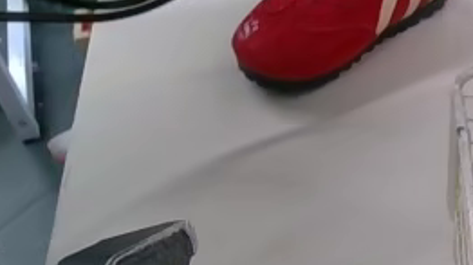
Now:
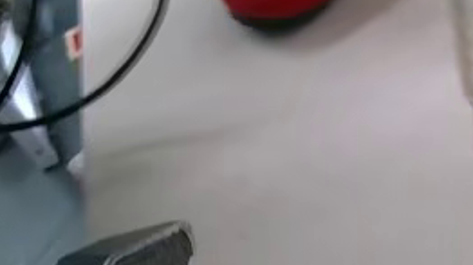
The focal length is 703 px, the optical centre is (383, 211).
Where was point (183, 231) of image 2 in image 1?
on the gripper
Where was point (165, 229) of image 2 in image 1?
on the gripper
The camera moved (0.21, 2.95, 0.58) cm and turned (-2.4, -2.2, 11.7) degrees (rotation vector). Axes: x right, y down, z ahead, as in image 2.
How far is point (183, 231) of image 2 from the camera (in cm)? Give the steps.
Same point in image 1: it moves with the camera, so can't triangulate
Depth by eye ≈ 10.1 cm
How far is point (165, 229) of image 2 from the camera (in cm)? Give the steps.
Same point in image 1: it moves with the camera, so can't triangulate
Depth by eye ≈ 9.6 cm
